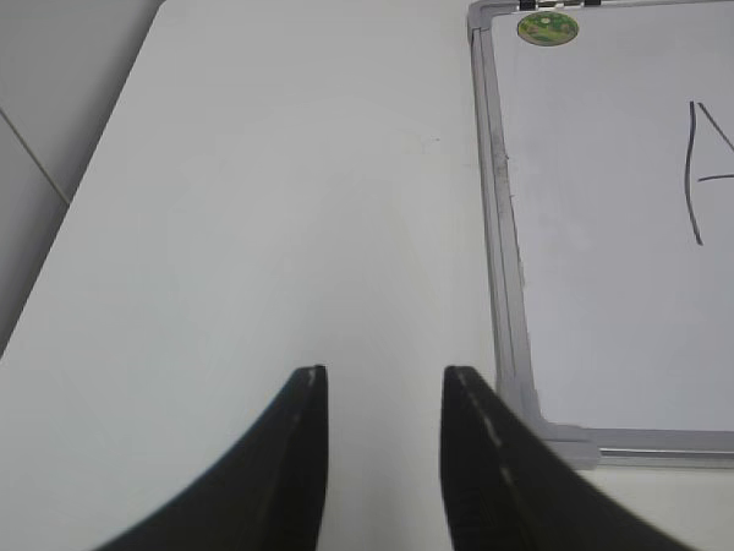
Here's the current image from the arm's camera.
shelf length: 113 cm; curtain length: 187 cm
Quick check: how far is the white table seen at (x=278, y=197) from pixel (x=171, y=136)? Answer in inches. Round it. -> 5in
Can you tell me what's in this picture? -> A small whiteboard with a grey frame, a few dark pen strokes and a green oval piece near its top lies on a plain white surface, with two black gripper fingers reaching in from the bottom.
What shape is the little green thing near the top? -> It is an oval.
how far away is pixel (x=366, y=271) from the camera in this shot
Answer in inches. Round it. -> 17in
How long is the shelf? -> The shelf is 113 cm long.
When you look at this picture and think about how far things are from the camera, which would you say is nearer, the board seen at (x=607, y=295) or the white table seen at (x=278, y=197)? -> The board
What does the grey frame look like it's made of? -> It looks like plastic or metal.
